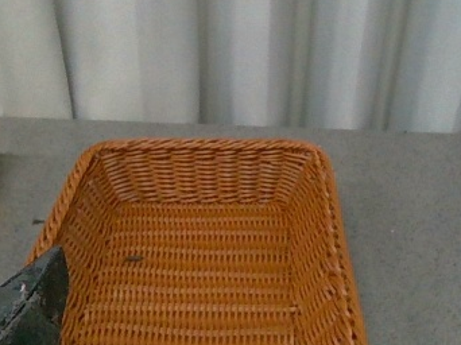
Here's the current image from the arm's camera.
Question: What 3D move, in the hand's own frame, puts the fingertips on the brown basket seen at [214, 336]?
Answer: 2.4 centimetres to the left, 26.7 centimetres down, 20.5 centimetres forward

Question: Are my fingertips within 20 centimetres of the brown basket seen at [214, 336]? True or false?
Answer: false

